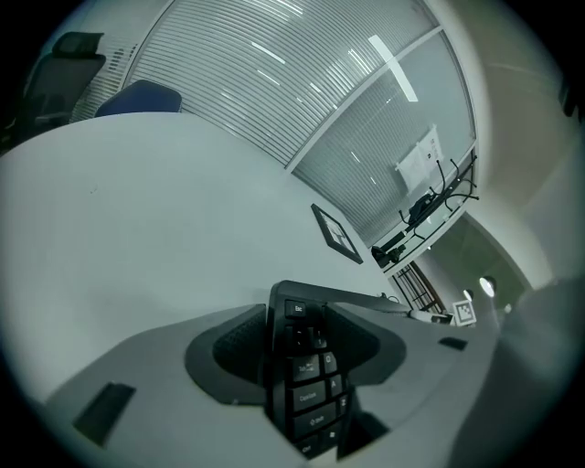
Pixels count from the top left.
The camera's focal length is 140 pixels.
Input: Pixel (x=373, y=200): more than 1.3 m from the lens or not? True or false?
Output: False
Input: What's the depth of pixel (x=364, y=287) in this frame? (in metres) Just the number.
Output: 0.287
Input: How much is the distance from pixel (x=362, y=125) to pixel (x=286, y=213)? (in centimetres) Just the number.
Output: 72.8
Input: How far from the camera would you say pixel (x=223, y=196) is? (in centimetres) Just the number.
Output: 18.1
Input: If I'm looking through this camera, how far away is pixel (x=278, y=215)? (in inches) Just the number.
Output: 9.9
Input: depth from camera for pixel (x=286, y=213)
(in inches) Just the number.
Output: 11.1
